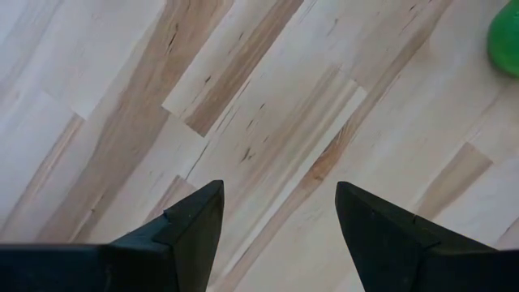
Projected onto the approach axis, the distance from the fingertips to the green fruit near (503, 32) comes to four inches.
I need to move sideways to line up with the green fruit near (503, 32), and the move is seven inches to the right.
